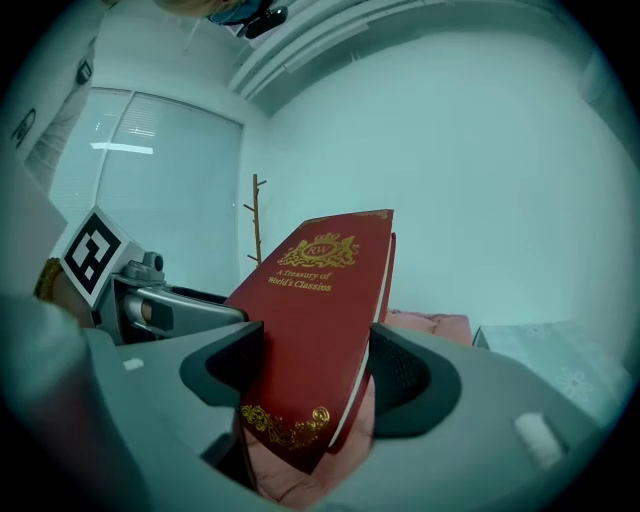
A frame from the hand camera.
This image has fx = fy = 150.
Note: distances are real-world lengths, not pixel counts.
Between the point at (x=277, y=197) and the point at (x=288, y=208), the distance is 19.9 centimetres.
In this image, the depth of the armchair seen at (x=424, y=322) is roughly 49.1 centimetres.
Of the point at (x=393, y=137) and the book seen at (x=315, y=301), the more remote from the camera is the point at (x=393, y=137).
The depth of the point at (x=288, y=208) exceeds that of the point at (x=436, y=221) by 61.8 centimetres.
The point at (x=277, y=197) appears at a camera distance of 130.7 centimetres.
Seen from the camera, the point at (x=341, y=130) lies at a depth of 87.3 centimetres.
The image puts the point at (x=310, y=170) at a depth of 105.9 centimetres.
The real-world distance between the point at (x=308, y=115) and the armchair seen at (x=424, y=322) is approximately 164.1 centimetres.
